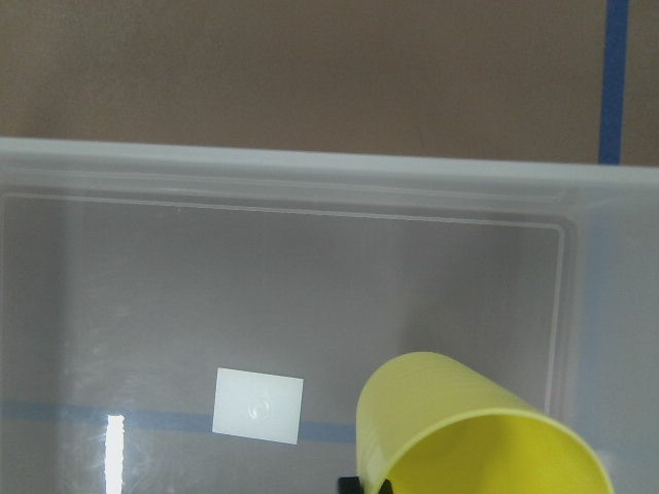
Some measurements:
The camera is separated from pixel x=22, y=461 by 260 mm.
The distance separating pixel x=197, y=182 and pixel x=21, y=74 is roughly 110 mm.
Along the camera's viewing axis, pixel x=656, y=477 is 234 mm out.
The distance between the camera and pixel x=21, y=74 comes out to 248 mm.
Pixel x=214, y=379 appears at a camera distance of 249 mm.
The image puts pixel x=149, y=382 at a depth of 251 mm.
